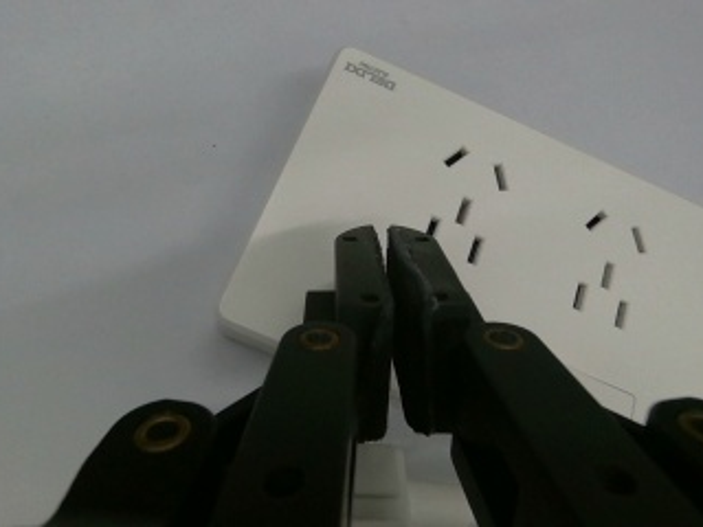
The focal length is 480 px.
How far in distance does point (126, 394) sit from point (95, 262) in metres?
0.037

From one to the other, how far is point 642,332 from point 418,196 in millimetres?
71

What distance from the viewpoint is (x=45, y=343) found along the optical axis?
0.124 m

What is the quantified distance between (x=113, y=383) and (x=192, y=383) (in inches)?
0.79

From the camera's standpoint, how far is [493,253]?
0.127 metres

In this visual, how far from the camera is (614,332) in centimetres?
12.6

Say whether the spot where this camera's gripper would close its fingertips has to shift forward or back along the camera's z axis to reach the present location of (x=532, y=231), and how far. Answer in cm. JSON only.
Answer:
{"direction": "forward", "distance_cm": 2.0}

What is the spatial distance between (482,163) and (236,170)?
0.240ft

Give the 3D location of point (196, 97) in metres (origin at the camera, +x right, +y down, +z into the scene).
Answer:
(-0.049, -0.052, 0.150)

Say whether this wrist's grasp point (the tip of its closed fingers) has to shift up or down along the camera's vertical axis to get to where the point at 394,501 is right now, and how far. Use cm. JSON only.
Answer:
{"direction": "down", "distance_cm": 4.7}

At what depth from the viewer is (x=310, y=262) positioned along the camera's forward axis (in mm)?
118

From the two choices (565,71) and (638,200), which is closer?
(638,200)

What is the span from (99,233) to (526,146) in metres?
0.124

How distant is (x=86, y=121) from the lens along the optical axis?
142mm

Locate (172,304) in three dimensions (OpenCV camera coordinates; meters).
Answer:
(-0.050, 0.011, 0.132)

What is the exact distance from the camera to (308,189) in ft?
0.404

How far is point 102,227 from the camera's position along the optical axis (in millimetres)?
135

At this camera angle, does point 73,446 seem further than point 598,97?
No

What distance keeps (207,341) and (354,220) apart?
0.172ft

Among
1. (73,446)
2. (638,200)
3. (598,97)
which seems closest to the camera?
(73,446)

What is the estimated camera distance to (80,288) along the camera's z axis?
0.129 meters

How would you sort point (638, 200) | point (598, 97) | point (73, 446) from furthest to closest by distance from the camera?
point (598, 97) > point (638, 200) > point (73, 446)

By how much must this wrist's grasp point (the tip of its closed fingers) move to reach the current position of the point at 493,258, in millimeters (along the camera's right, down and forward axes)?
(28, -4, 15)

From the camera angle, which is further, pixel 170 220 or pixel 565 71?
pixel 565 71

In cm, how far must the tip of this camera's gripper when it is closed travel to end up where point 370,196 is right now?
2.4

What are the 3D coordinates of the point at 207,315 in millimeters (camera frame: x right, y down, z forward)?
(-40, 14, 133)

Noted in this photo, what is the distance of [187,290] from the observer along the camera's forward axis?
0.134 metres
